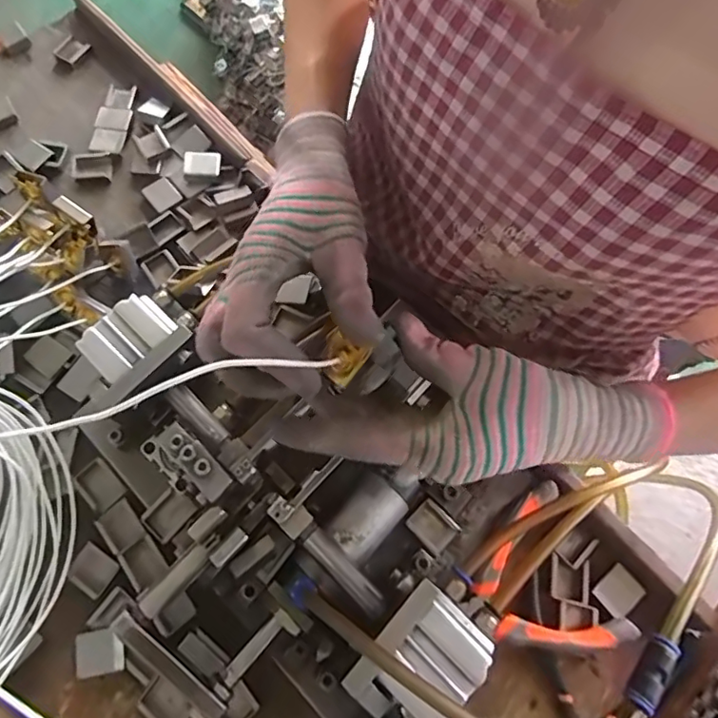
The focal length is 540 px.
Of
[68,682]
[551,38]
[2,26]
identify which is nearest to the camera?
[551,38]

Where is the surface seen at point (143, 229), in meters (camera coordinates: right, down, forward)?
(-0.192, -0.115, 0.455)

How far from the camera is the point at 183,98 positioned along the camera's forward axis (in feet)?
1.645

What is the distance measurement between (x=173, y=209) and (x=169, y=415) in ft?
0.642

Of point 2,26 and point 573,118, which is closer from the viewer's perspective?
point 573,118

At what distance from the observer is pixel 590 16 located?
7.63 inches

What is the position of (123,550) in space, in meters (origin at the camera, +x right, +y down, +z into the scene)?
(-0.171, 0.135, 0.391)

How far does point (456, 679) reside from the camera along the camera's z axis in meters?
0.325

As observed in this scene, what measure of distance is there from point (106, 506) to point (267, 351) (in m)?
0.237

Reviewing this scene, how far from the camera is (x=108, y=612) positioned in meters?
0.383

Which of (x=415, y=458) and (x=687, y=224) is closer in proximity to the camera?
(x=687, y=224)

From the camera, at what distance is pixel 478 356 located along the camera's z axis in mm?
290

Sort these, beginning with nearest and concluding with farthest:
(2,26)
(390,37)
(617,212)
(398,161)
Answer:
(617,212), (390,37), (398,161), (2,26)

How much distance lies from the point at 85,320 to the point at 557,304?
0.340 meters

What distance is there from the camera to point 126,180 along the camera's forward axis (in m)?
0.485

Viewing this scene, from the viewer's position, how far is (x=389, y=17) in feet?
0.833

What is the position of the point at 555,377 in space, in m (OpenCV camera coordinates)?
(0.099, 0.007, 0.293)

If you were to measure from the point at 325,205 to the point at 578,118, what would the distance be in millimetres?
127

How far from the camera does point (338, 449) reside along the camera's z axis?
0.911ft

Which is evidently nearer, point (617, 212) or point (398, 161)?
point (617, 212)

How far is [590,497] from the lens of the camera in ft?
1.277

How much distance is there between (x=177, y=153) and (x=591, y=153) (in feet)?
1.284

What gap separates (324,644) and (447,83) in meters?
0.350
